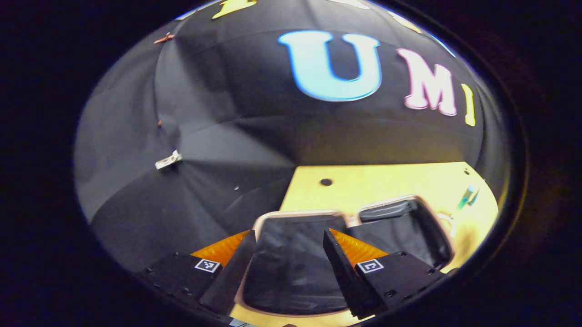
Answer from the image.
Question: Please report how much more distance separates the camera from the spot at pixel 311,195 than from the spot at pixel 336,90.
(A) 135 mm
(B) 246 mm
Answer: (A)

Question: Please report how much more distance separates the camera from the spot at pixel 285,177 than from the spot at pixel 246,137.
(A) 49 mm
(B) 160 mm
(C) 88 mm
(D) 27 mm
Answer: (B)

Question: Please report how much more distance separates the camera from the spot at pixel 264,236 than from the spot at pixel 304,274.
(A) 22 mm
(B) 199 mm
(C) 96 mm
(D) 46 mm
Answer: (C)

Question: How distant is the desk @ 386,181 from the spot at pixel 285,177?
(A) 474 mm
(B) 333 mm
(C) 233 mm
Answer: (A)

